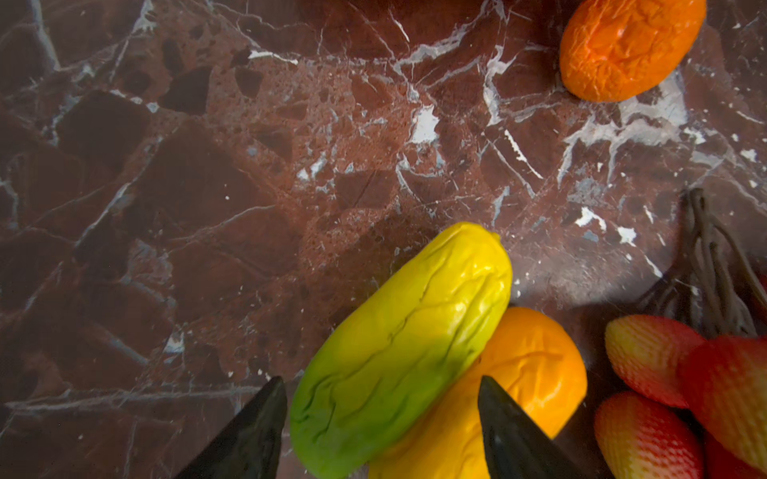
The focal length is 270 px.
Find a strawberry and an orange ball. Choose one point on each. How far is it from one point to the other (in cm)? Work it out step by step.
Strawberry: pixel (648, 343), depth ≈ 11.8 cm
Orange ball: pixel (627, 40), depth ≈ 11.5 cm
Difference in the image plane ≈ 12.3 cm
Depth difference = 11.8 − 11.5 = 0.3 cm
Straight-line distance = √(difference in the image plane² + depth difference²) = √(12.3² + 0.3²) = 12.3 cm
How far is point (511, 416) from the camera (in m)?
0.072
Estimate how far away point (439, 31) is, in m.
0.150
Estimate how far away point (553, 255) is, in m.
0.148
